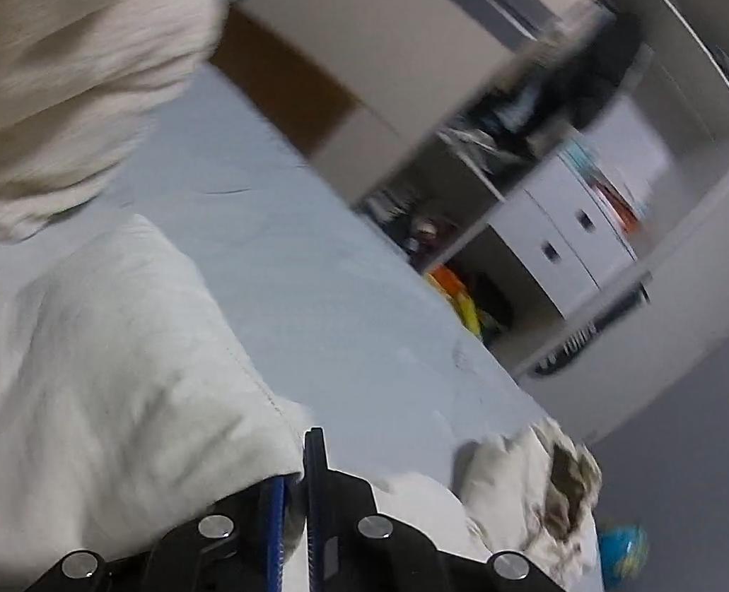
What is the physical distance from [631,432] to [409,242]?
169.3 centimetres

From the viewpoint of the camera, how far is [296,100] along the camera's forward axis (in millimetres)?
1003

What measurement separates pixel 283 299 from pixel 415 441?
0.254 metres

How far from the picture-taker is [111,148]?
353mm

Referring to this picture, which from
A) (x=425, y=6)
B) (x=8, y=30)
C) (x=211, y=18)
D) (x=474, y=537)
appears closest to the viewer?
(x=8, y=30)

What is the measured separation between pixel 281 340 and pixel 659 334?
225.0 cm

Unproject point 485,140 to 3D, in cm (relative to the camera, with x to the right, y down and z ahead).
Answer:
(47.3, -59.3, 154.8)

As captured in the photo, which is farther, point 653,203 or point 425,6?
point 653,203

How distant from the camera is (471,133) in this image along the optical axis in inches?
60.72

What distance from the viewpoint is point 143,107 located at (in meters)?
0.353

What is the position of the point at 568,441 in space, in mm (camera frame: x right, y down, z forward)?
(341, 224, 627)

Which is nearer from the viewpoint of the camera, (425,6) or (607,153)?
(425,6)

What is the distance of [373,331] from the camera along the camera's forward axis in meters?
0.679

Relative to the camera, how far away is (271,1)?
1341mm

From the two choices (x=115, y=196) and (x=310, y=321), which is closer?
(x=115, y=196)

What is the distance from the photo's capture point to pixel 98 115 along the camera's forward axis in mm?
306

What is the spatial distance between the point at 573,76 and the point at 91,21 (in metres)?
1.601

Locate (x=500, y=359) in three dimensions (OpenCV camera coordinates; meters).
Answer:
(0.589, 0.259, 1.800)

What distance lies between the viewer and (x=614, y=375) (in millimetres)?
2076

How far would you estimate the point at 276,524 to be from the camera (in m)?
0.073

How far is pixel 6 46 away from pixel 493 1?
5.073 feet

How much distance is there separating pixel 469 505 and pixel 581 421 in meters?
2.127

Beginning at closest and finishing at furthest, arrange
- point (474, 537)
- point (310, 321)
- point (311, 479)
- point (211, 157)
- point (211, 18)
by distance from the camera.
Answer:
point (311, 479) < point (211, 18) < point (474, 537) < point (310, 321) < point (211, 157)
